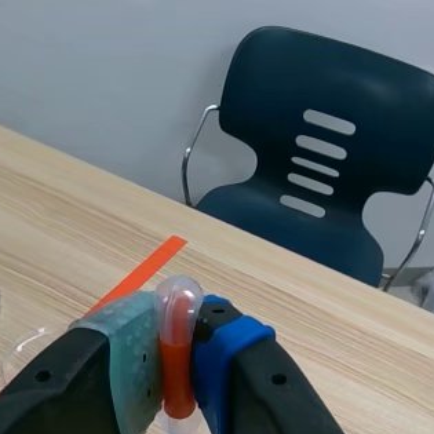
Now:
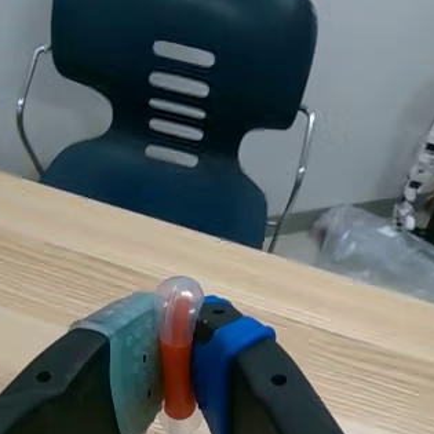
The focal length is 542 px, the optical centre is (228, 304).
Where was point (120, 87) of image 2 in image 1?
[269, 145]
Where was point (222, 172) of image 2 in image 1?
[345, 225]
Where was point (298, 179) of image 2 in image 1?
[418, 240]
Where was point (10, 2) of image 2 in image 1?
[190, 68]
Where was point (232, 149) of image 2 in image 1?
[357, 206]
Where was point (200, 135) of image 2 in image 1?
[330, 191]
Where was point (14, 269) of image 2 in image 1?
[216, 287]
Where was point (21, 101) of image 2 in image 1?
[189, 149]
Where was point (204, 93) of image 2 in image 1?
[342, 156]
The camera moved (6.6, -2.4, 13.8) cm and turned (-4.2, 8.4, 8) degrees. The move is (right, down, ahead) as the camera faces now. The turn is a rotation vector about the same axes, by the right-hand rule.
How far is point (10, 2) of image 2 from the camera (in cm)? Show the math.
Same point in image 1: (190, 68)
Lens distortion: too large to triangulate
Depth ≈ 93.7 cm
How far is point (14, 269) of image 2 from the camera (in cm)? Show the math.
Same point in image 1: (216, 287)
Lens distortion: small
With the camera's turn undone = (216, 287) rotated by (4.2, -8.4, -8) degrees = (131, 254)
Parallax in x = 131 - 14 = 117 px
Pixels from centre = 131 - 228 = -97 px
Depth = (focal length × move right - pixels from centre × move ahead) / parallax = (542 × 6.6 - (-97) × 13.8) / 117 = (3577.2 - (-1338.6)) / 117 = 4915.8 / 117 = 42.0 cm
